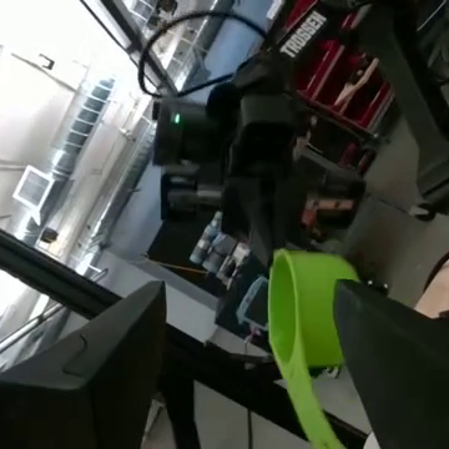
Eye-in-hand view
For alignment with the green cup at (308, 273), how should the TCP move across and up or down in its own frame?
right: 2.1 inches and down: 2.5 inches
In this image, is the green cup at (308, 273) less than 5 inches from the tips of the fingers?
no
